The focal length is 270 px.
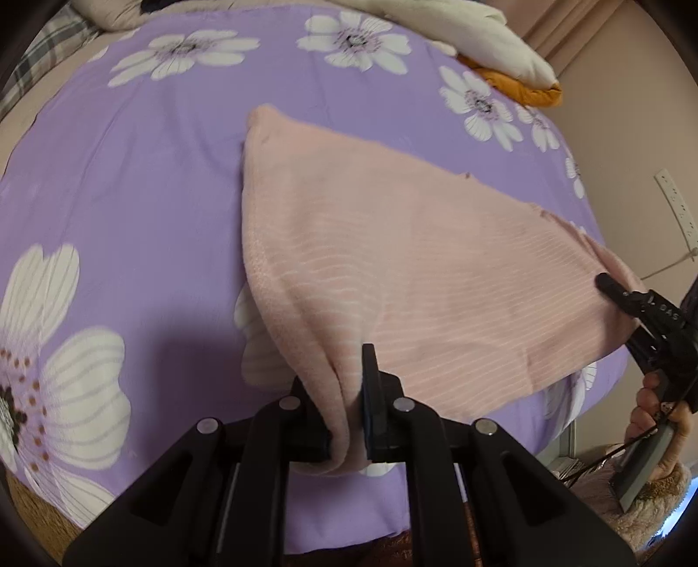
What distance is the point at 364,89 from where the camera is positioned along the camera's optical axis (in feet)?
1.026

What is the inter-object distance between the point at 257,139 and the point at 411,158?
162 mm

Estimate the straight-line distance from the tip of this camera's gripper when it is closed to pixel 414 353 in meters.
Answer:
0.048

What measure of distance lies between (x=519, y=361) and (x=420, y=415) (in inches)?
6.42

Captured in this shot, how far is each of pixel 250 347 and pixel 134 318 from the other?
7.2 centimetres

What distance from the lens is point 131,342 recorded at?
0.107m

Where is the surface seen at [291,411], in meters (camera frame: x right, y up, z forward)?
(-0.018, -0.038, 0.074)

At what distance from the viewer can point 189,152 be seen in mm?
167

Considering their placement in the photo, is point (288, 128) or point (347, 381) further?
point (288, 128)

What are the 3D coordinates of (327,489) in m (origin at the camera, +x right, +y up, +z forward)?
(-0.012, -0.111, 0.115)

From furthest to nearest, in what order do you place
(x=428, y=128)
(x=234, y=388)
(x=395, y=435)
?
(x=428, y=128), (x=234, y=388), (x=395, y=435)

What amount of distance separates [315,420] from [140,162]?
0.730 feet

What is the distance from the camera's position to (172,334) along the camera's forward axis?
4.70 inches

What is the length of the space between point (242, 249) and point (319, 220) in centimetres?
5.0

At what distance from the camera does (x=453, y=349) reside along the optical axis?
166 mm

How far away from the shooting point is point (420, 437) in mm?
61

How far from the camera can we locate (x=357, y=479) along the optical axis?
0.122 meters

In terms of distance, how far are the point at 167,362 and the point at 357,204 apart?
160 millimetres

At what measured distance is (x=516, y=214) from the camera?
0.282 meters

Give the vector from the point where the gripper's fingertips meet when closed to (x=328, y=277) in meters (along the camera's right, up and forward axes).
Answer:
(-0.011, 0.039, 0.010)

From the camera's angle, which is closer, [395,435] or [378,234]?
[395,435]

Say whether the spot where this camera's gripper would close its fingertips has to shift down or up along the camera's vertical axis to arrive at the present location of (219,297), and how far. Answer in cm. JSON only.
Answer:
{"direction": "up", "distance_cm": 2.8}

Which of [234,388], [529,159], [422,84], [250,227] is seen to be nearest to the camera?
[234,388]

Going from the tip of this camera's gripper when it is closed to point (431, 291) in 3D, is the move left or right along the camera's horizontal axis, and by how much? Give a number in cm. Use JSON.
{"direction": "right", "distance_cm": 5.7}

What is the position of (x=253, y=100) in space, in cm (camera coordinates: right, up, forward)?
(-10.3, 19.7, 22.2)

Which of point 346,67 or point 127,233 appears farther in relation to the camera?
point 346,67

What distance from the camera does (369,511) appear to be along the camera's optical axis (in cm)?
11.7
